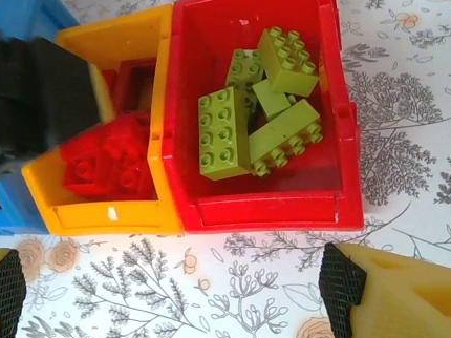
Q: How long is the green lego near column 222, row 111 in actual size? Report lengths in centimeters.
A: About 6.6 cm.
Q: The green lego near column 222, row 111 — how wide is it in reality? Report lengths in centimeters.
A: About 3.4 cm.
Q: Is the green lego near column 222, row 111 farther from the camera than the yellow container near column 136, row 36, or is it the other way around?
A: The yellow container.
Q: Roughly how far is the green lego near column 222, row 111 from the yellow container near column 136, row 36 in the actual scene? Report lengths in centimeters.
A: About 11.4 cm.
